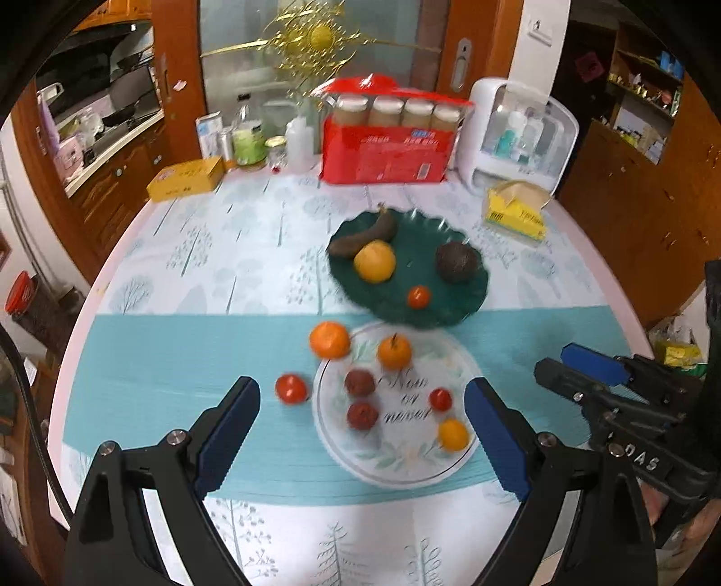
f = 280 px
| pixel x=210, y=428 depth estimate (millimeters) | 73 |
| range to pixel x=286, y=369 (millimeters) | 300 |
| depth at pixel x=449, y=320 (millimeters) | 336 |
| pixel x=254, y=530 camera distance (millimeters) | 189 |
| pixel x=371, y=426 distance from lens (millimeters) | 256 |
